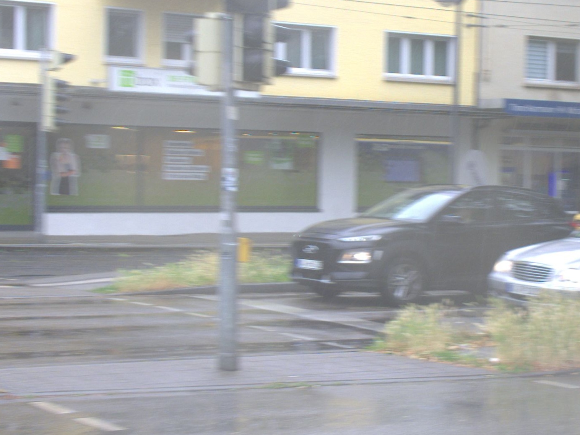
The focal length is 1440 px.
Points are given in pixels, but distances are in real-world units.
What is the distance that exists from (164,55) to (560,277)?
20399mm

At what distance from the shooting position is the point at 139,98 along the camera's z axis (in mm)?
32977

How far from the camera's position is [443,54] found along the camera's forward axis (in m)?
39.4

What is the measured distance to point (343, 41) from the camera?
37654 millimetres

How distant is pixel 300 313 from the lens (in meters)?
16.3

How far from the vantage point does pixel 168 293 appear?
1870 cm

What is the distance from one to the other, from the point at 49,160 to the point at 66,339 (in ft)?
66.0

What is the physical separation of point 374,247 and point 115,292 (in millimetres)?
3512

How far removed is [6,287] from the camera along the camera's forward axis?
1907 centimetres

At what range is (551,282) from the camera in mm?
15926

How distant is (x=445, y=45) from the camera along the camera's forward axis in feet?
129

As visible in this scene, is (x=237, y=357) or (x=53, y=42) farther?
(x=53, y=42)

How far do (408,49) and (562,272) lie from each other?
2388 cm

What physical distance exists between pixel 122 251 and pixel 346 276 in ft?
40.5

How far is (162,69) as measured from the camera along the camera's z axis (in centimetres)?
3331

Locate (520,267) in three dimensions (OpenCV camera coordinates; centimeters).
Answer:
(269, 58, 1672)

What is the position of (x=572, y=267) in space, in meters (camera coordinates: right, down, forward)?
(3.08, 0.54, 15.69)

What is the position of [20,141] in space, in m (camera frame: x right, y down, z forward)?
(-6.18, -1.74, 32.95)

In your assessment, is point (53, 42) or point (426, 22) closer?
point (53, 42)

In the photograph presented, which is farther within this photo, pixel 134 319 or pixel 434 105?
pixel 434 105

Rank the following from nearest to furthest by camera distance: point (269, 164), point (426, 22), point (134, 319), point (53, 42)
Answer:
point (134, 319) < point (53, 42) < point (269, 164) < point (426, 22)

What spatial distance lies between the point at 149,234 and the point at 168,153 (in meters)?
6.30

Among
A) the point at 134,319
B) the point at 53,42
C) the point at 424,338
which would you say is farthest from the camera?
the point at 53,42
